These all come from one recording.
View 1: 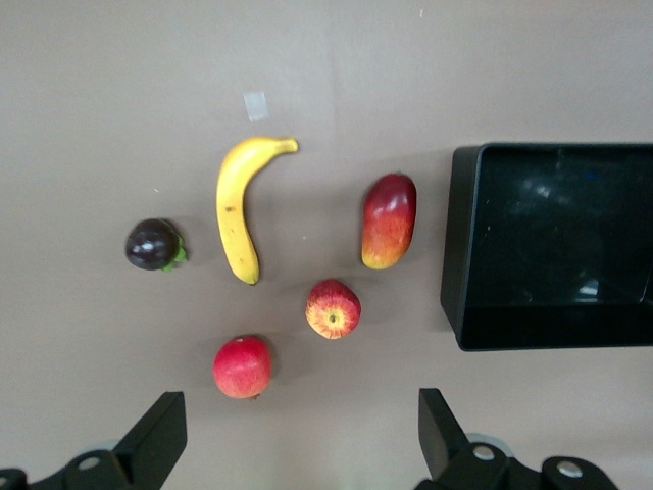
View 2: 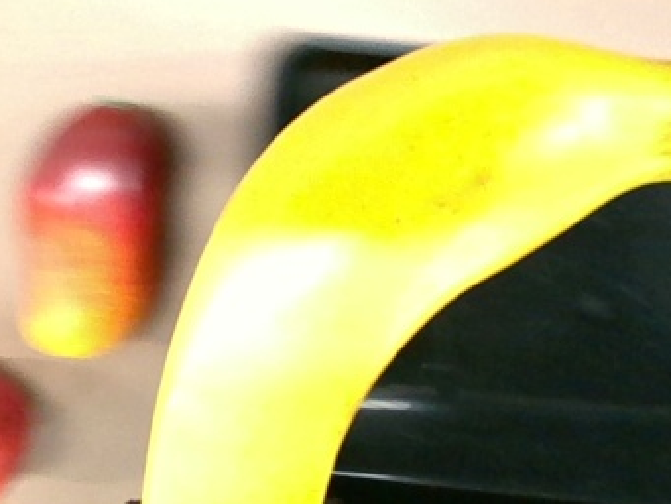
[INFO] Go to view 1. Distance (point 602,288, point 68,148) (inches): 28.7
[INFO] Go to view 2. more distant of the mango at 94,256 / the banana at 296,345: mango
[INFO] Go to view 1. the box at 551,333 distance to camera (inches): 19.4
